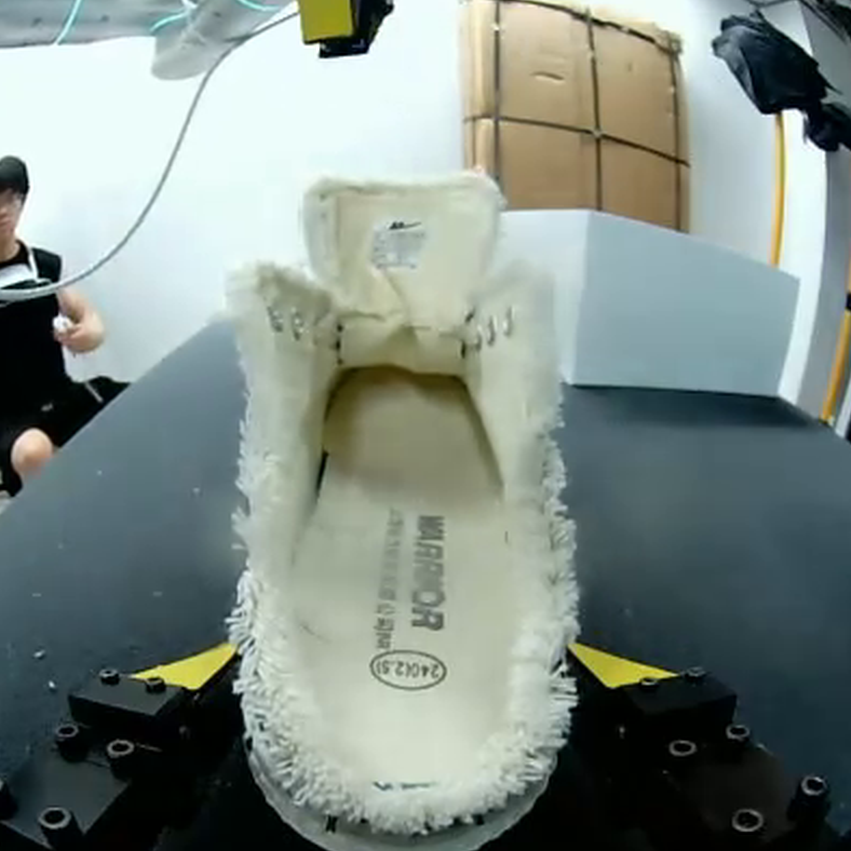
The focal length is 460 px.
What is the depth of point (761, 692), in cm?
10.5
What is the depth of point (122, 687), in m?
0.069
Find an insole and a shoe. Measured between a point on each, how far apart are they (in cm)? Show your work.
Insole: at (400, 566), depth ≈ 12.9 cm
Shoe: at (407, 614), depth ≈ 11.5 cm
Offset in the image plane ≈ 1.1 cm
Depth offset = 12.9 - 11.5 = 1.4 cm
Straight-line distance = √(offset in the image plane² + depth offset²) = √(1.1² + 1.4²) = 1.8 cm
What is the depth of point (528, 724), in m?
0.071
